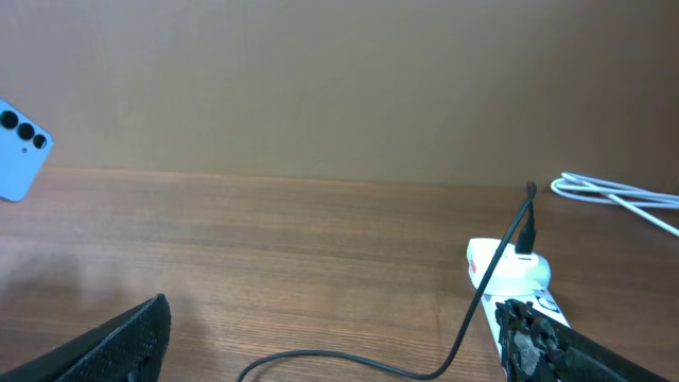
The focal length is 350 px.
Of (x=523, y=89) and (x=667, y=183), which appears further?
(x=667, y=183)

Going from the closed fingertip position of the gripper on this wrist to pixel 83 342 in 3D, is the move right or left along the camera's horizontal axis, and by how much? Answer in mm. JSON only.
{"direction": "left", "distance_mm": 49}

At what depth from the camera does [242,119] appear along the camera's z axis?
2.021 ft

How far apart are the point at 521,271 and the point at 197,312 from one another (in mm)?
318

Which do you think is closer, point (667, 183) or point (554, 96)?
point (554, 96)

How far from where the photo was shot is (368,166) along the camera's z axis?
0.631m

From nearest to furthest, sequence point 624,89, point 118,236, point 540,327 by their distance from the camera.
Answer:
point 540,327, point 118,236, point 624,89

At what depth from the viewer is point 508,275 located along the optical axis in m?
0.323

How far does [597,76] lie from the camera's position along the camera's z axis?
1.746 feet

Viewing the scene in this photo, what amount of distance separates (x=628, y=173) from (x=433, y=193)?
341mm

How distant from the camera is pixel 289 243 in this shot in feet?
1.493

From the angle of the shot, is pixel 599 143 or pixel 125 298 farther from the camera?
pixel 599 143

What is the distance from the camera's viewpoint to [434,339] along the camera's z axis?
317 mm

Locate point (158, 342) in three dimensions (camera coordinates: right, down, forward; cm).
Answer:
(-4.6, 4.0, 8.9)

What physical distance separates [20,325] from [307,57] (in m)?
0.488

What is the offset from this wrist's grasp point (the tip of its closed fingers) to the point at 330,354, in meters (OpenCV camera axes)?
(-0.005, 0.109, 0.205)

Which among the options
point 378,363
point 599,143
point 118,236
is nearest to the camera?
point 378,363

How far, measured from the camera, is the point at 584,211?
545 mm

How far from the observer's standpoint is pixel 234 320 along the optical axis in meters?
0.335

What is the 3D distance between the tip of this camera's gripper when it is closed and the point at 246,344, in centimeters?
25.3

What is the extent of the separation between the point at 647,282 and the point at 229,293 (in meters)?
0.475

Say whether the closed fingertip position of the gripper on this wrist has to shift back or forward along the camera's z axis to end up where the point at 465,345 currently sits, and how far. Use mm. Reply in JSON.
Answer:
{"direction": "forward", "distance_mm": 217}

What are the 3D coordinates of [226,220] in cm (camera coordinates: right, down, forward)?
(-16.2, 4.4, 50.9)

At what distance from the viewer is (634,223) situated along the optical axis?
0.512 metres

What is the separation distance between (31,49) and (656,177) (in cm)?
111.3

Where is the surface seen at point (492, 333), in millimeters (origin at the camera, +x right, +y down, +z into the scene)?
(148, 136, 323)

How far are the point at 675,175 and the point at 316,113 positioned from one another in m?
0.626
